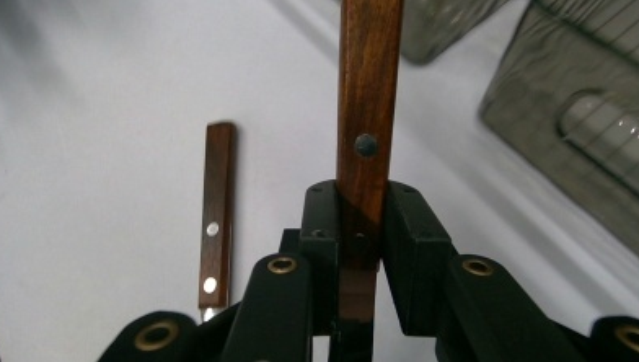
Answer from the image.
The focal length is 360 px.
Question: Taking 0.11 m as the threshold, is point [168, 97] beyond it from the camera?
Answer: Yes

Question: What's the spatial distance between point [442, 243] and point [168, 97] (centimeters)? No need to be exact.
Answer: 20 cm

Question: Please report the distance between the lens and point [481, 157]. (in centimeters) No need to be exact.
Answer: 18 cm

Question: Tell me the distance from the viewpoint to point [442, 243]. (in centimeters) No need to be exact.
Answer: 7 cm

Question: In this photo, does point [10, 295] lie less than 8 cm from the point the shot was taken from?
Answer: No

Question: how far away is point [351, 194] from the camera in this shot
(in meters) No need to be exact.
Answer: 0.09 m

